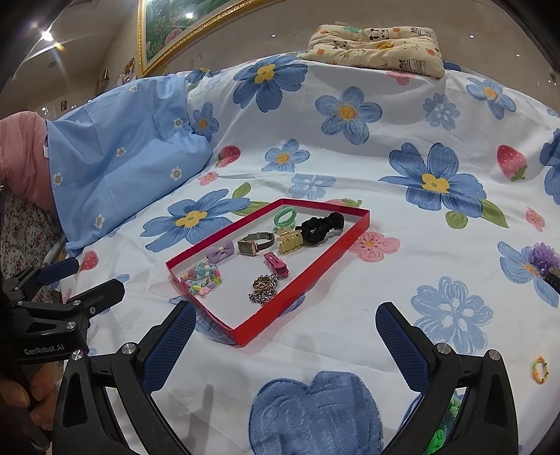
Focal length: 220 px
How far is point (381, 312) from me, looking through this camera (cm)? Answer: Approx. 9.8 cm
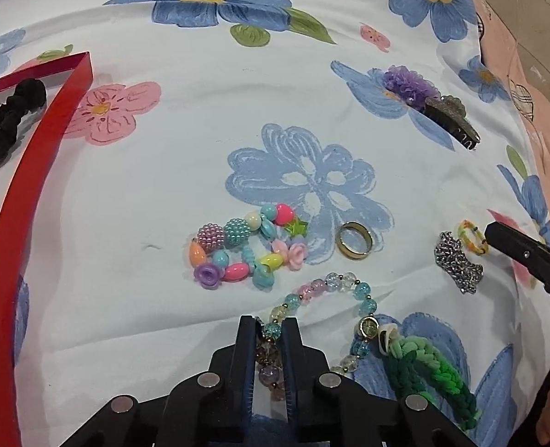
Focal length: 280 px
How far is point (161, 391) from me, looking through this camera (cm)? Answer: Approx. 9.1 cm
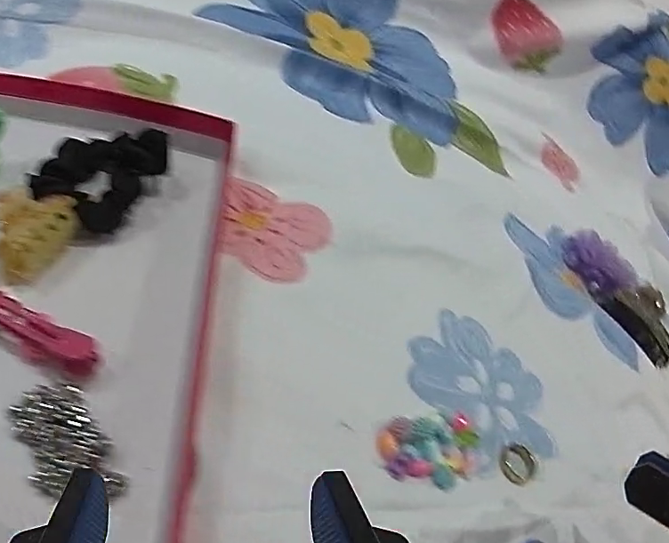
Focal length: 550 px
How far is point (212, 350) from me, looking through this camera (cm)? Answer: Approx. 23.6 cm
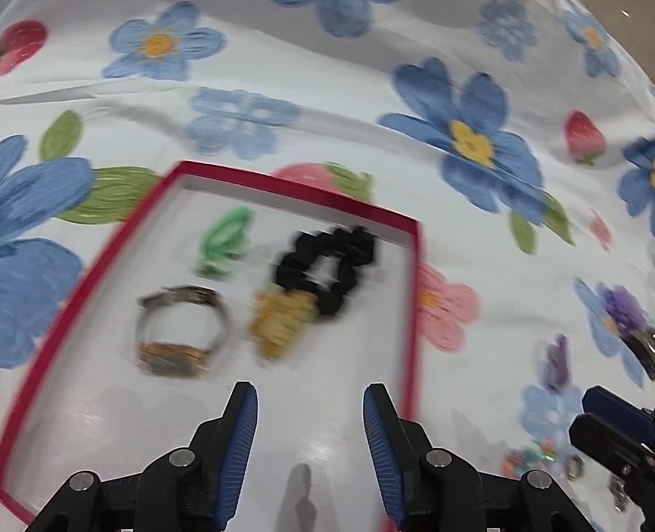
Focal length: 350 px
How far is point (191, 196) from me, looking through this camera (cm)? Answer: Approx. 27.4 cm
